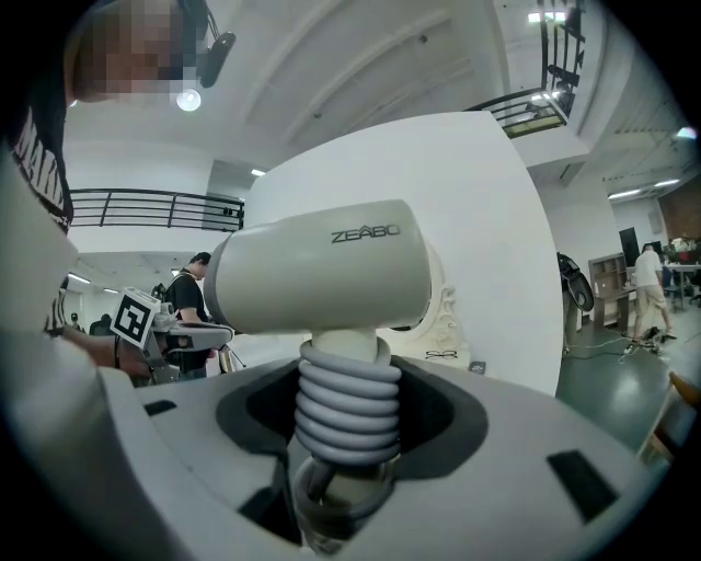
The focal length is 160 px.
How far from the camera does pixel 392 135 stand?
851 mm

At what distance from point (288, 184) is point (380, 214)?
2096 mm

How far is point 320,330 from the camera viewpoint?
77 mm

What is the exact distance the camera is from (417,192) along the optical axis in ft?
2.532

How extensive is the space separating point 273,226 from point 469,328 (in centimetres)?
83.8

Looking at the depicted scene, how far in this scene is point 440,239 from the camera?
0.714 metres

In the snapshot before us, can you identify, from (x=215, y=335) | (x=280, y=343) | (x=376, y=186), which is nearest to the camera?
(x=215, y=335)

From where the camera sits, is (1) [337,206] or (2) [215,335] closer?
(2) [215,335]

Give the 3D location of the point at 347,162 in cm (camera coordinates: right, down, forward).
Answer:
(-2.1, -86.7, 109.9)

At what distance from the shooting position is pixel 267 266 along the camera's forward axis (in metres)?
0.071

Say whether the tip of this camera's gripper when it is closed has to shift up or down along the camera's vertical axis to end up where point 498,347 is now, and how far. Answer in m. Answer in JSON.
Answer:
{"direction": "down", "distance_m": 0.254}

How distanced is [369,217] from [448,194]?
84.4cm

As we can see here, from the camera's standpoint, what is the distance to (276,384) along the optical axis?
0.063 m

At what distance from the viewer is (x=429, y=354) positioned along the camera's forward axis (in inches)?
27.27

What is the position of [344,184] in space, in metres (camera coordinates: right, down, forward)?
(-0.045, -0.681, 1.115)

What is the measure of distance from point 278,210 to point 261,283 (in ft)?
7.008

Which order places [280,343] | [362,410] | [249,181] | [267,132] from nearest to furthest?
[362,410], [280,343], [267,132], [249,181]

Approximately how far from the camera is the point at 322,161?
51.51 inches

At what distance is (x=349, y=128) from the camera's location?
3.699 m

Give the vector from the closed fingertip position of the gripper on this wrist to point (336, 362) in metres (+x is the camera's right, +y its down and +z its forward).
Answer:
(0.001, -0.015, -0.037)

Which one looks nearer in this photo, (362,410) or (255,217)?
(362,410)

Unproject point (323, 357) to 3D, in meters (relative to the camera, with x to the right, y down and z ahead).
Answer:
(-0.013, 0.037, 0.072)

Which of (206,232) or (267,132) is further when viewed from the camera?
(267,132)

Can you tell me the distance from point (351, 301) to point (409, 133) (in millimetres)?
1187

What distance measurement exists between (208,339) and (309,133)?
527.0 centimetres

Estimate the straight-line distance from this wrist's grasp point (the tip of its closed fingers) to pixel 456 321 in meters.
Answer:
0.766

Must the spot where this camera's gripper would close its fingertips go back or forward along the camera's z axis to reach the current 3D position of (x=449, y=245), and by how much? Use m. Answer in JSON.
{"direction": "forward", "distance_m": 0.584}
